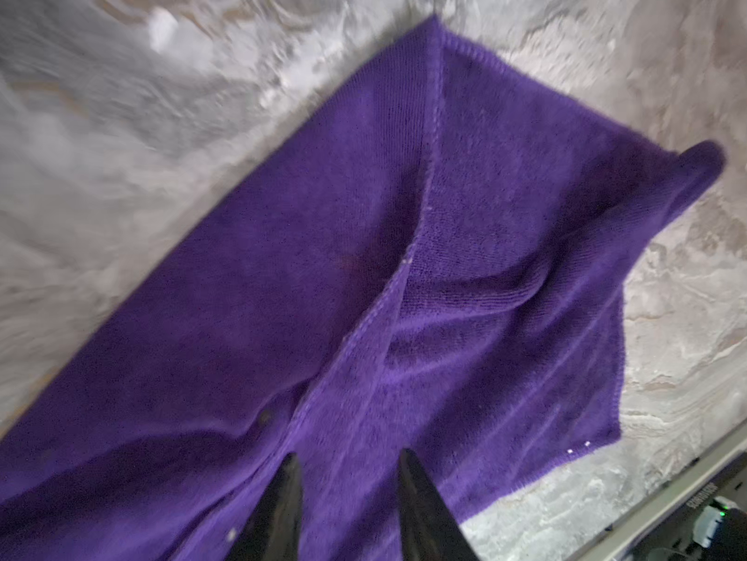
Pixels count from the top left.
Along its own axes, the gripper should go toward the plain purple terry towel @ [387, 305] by 2 centimetres right and 2 centimetres up.
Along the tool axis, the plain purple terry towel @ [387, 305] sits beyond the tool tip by 5 centimetres.
